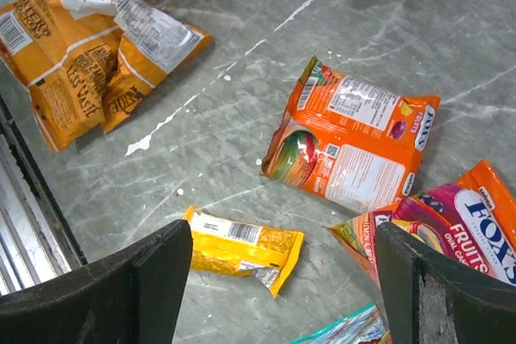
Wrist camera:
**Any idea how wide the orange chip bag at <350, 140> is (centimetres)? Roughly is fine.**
14cm

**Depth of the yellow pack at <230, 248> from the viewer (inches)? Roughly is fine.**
15in

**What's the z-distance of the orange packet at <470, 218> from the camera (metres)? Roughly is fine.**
0.33m

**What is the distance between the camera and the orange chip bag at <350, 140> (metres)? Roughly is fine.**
0.37m

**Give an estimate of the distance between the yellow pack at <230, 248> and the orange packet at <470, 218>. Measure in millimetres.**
222mm

